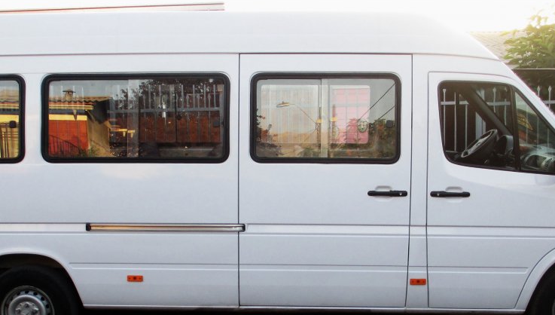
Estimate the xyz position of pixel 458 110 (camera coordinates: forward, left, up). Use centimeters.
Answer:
(464, -155, 40)

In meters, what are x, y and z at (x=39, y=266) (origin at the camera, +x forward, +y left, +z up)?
(4.37, 2.00, -0.91)

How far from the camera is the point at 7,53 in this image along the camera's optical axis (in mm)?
4323

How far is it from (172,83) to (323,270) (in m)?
1.97

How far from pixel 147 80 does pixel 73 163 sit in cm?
92

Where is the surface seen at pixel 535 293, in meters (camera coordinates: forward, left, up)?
(4.44, -2.12, -1.12)

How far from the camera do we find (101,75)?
4.32 meters

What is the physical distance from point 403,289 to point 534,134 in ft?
5.39

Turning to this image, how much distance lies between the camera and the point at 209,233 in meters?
4.30

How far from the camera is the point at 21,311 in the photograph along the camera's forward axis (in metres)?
4.37

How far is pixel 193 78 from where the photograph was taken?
4349mm

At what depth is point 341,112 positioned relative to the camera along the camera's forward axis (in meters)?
4.36

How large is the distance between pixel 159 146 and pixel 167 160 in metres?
0.15

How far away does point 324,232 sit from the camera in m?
4.30

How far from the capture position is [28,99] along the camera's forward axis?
432 centimetres

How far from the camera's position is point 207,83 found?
4.35m

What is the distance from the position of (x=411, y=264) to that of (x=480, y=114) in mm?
1417

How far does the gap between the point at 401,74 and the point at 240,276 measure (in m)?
2.10

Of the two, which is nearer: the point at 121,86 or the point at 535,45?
the point at 121,86

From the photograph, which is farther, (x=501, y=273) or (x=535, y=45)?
(x=535, y=45)

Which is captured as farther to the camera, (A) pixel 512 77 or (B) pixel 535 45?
(B) pixel 535 45
